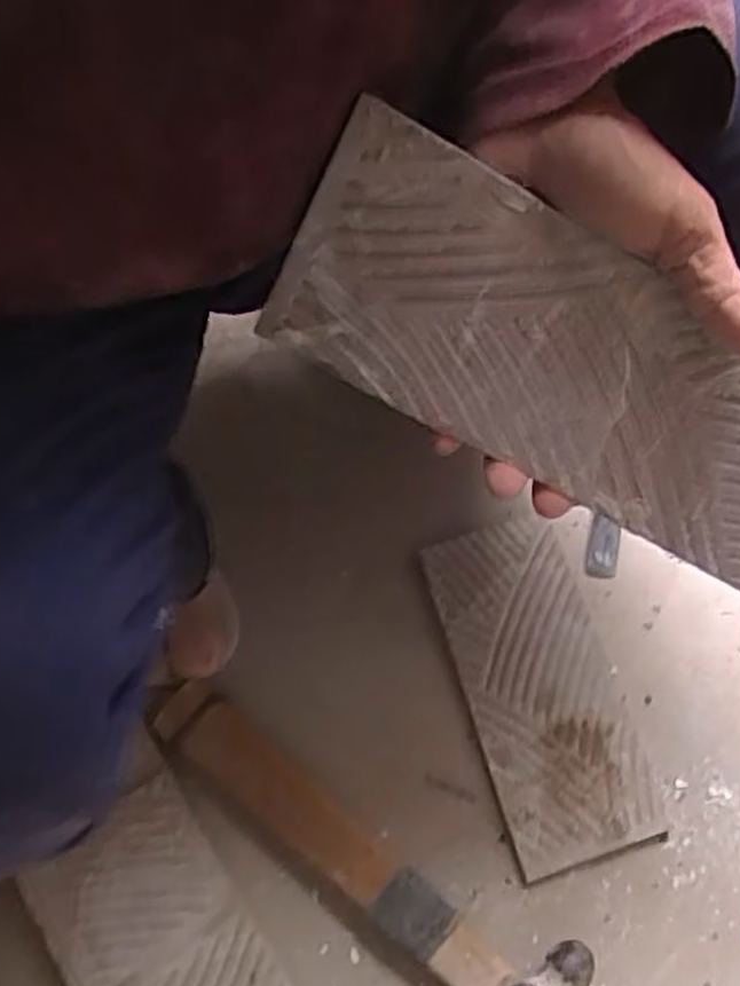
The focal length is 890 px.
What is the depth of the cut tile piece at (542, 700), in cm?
59.1
